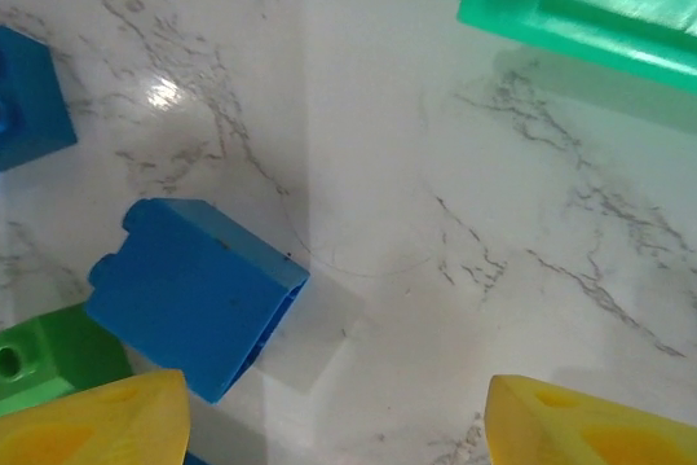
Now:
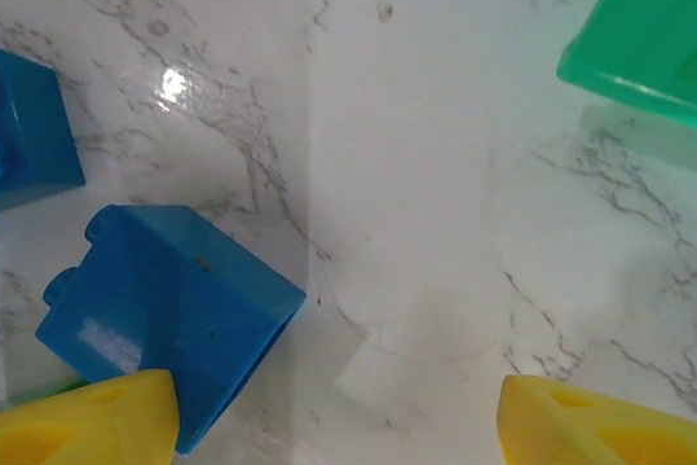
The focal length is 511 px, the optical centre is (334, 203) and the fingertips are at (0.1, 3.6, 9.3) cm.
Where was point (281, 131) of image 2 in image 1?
[242, 88]
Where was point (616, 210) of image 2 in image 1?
[527, 139]
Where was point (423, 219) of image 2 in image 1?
[366, 156]
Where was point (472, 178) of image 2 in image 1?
[405, 118]
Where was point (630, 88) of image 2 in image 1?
[511, 24]
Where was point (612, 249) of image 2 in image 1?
[525, 172]
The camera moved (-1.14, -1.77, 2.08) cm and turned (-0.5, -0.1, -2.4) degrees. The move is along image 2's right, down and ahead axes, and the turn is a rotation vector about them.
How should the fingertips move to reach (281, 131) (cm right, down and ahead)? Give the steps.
Match in image 1: (242, 88)
Lens distortion: small
With the camera's turn undone = (242, 88) rotated by (0.5, 0.1, 2.4) degrees = (248, 80)
Disparity in y = 80 - 131 = -51 px
Pixels from centre = 80 - 203 = -123 px
Depth = (focal length × move down - pixels from centre × move ahead) / disparity = (511 × (-1.77) - (-123) × 2.08) / (-51) = (-904.47 - (-255.84)) / (-51) = -648.63 / (-51) = 12.7 cm
Right of the camera = (x - centre x) × depth / focal length = (281 - 334) × 12.7 / 511 = -1.3 cm
Down from the camera = (y - centre y) × depth / focal length = (131 - 203) × 12.7 / 511 = -1.8 cm
From the fingertips = (right, down, depth) - fingertips = (-1.3, -1.8, 12.7) - (0.1, 3.6, 9.3) = (-1.4, -5.4, 3.4) cm
Between the fingers? no
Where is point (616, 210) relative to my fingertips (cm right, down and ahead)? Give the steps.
Match in image 1: (527, 139)
Lens distortion: small
With the camera's turn undone = (527, 139) rotated by (0.5, 0.1, 2.4) degrees = (531, 143)
Disparity in x = 531 - 616 = -85 px
Pixels from centre = 531 - 334 = 197 px
Depth = (focal length × move right - pixels from centre × move ahead) / disparity = (511 × (-1.14) - 197 × 2.08) / (-85) = (-582.54 - 409.76) / (-85) = -992.3 / (-85) = 11.7 cm
Right of the camera = (x - centre x) × depth / focal length = (616 - 334) × 11.7 / 511 = 6.5 cm
Down from the camera = (y - centre y) × depth / focal length = (210 - 203) × 11.7 / 511 = 0.2 cm
From the fingertips = (right, down, depth) - fingertips = (6.5, 0.2, 11.7) - (0.1, 3.6, 9.3) = (6.4, -3.4, 2.4) cm
Between the fingers? no
